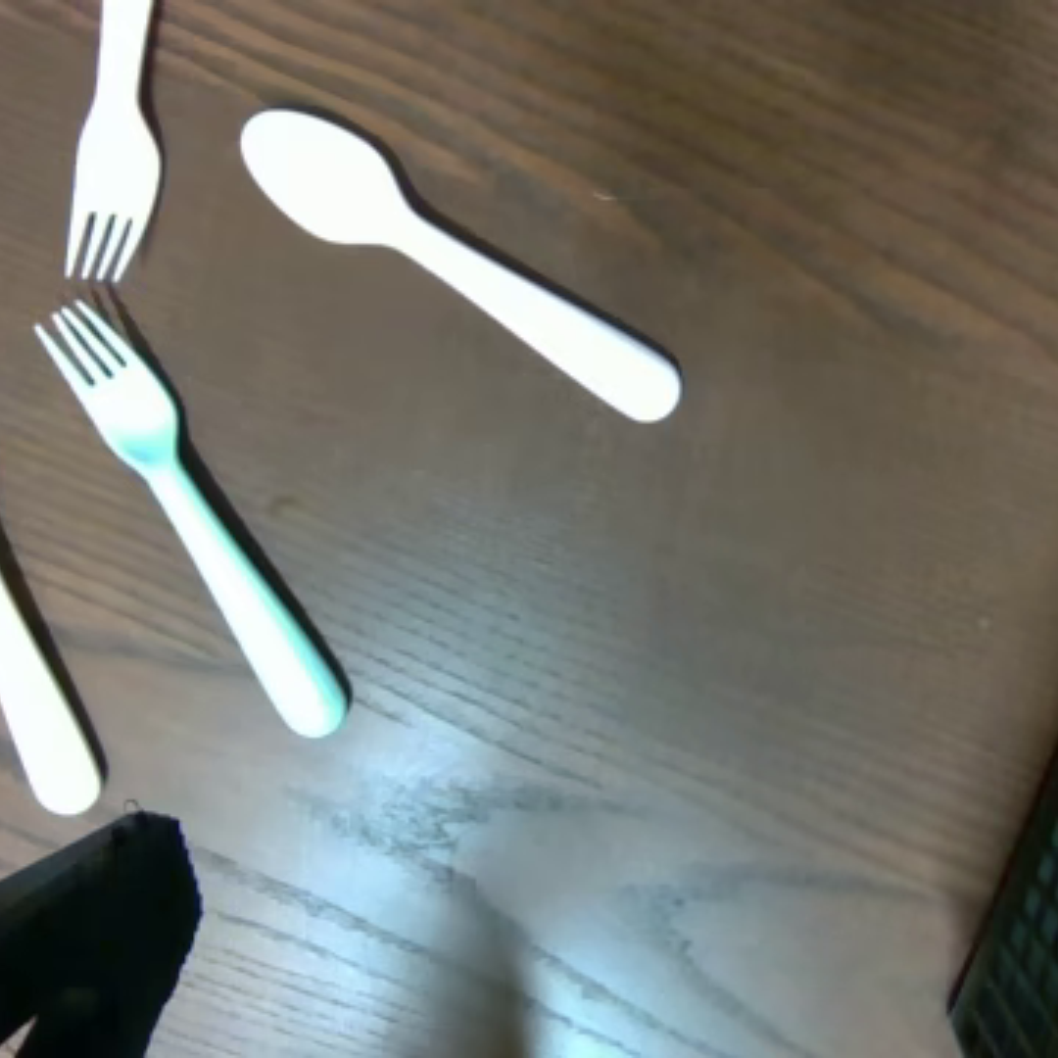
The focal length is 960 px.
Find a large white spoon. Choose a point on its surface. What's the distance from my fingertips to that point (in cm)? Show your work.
Where the fingertips would meet: at (613, 869), depth ~ 9.5 cm
Large white spoon: at (318, 171), depth ~ 30.7 cm
Forward = object depth - fingertip depth = 30.7 - 9.5 = 21.2 cm
Right of the fingertips ~ -9.7 cm
Down from the fingertips ~ -15.0 cm
Distance = sqrt(forward**2 + right**2 + down**2) = sqrt(21.2**2 + (-9.7)**2 + (-15.0)**2) = 27.7 cm
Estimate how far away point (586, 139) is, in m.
0.312
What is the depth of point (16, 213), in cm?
31.0
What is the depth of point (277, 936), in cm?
33.6
